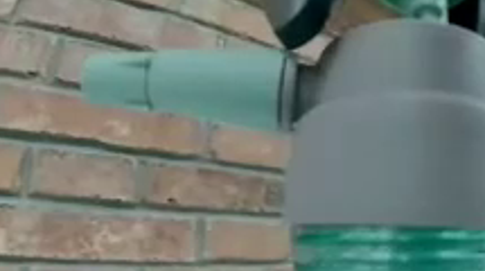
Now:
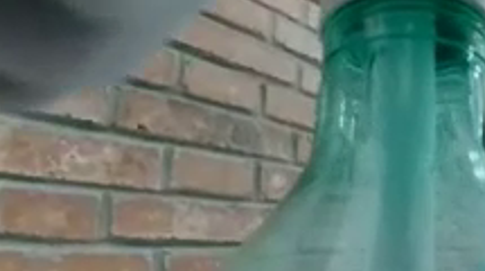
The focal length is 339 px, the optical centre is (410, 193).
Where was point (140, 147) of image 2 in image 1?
[172, 221]
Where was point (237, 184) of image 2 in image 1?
[274, 247]
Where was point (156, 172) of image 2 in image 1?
[190, 244]
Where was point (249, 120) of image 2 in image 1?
[282, 180]
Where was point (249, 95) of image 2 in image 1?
[282, 153]
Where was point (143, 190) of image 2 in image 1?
[177, 264]
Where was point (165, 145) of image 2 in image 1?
[197, 216]
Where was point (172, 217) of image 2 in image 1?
out of view
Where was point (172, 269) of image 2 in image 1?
out of view
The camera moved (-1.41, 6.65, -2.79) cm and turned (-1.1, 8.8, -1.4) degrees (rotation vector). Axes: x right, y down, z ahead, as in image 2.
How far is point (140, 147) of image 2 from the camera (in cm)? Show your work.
Match in image 1: (172, 221)
Lens distortion: too large to triangulate
Depth ≈ 30.7 cm
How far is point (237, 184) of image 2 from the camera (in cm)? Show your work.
Match in image 1: (274, 247)
Lens distortion: too large to triangulate
Depth ≈ 40.4 cm
